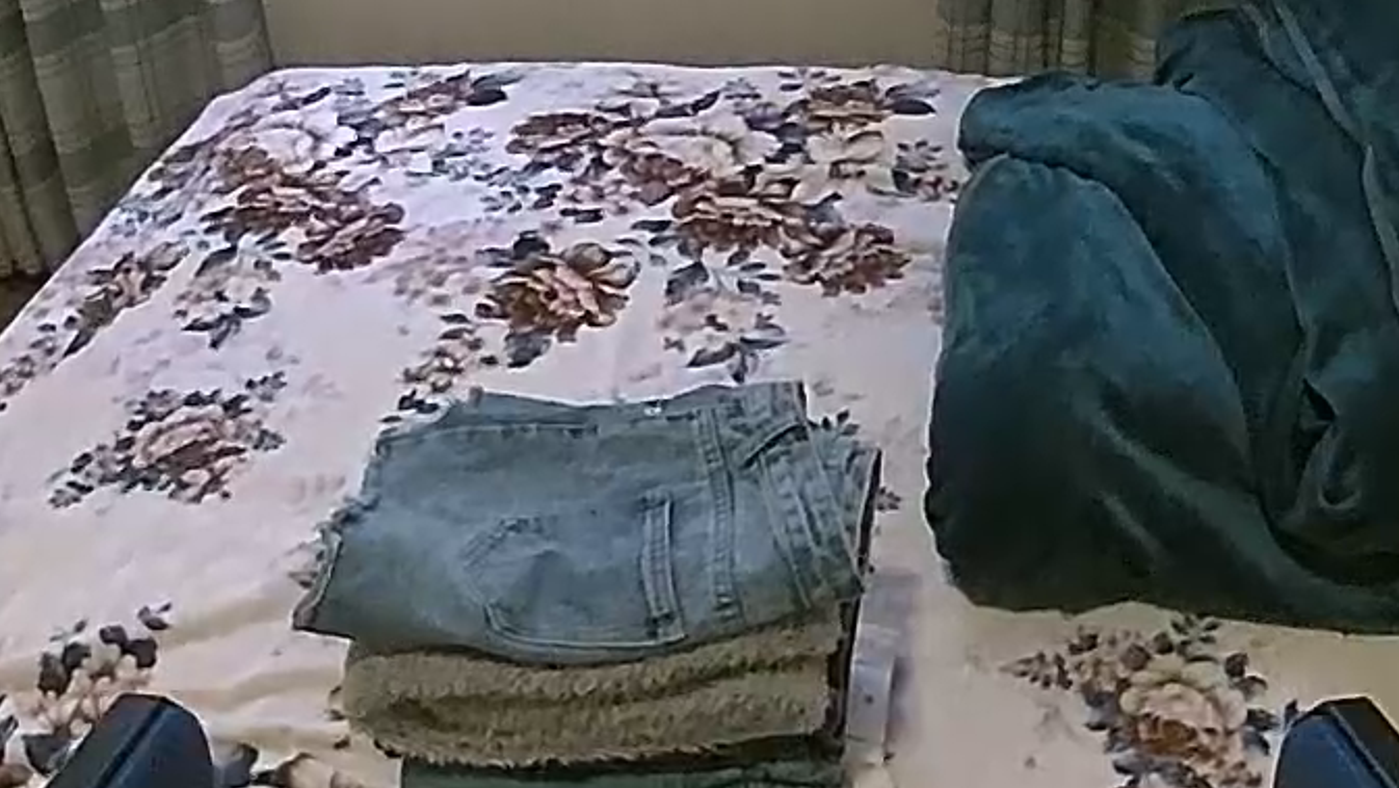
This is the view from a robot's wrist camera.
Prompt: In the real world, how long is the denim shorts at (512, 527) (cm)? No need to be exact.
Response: Measured end to end, the denim shorts at (512, 527) are approximately 35 cm.

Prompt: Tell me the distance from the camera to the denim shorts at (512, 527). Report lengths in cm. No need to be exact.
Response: The range from the camera to the denim shorts at (512, 527) is 85 cm.

